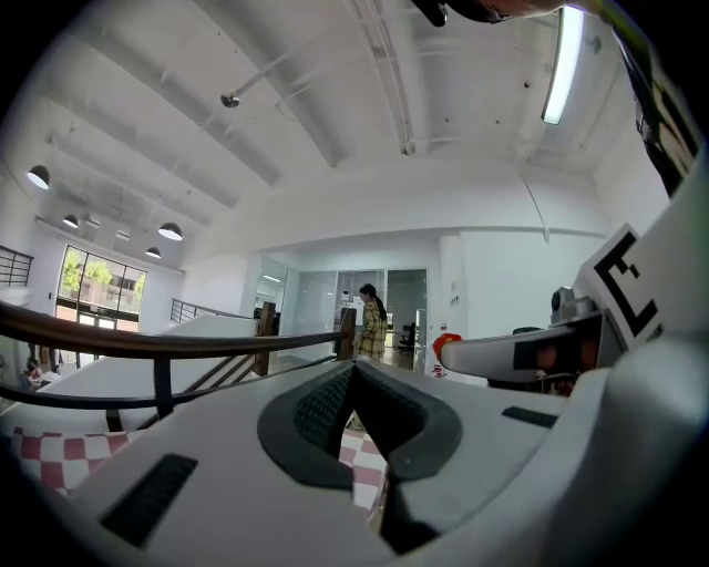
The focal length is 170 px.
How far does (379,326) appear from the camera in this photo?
179.6cm

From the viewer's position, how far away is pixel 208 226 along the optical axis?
3.994 m

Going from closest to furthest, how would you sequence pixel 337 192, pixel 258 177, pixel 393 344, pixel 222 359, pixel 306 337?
pixel 306 337, pixel 222 359, pixel 337 192, pixel 258 177, pixel 393 344

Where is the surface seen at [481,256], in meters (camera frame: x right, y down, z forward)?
(1.291, -0.257, 1.433)

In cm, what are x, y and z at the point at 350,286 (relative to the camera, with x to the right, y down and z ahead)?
(-6.0, 10.9, 403.7)

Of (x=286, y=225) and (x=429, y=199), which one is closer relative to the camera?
(x=429, y=199)

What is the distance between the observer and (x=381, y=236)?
1.974m

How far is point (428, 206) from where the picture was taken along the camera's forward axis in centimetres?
171.9

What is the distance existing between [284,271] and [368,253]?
2.251m

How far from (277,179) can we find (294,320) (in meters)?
3.475

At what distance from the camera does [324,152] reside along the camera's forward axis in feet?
7.127

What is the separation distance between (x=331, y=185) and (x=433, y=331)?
115.42 inches

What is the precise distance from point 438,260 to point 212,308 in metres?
5.162

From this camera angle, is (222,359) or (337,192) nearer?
(222,359)

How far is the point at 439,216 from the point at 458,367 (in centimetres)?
192.4

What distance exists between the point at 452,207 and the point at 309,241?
1856 mm

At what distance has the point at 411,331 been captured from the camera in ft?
12.856

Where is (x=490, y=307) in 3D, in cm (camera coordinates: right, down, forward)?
(128.7, 24.0, 130.4)

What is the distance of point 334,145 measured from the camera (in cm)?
219.0

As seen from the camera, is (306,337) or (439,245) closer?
(306,337)

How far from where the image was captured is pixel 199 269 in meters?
3.769

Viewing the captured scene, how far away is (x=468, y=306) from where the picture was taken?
1.401 m

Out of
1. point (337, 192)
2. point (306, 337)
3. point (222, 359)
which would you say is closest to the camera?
point (306, 337)
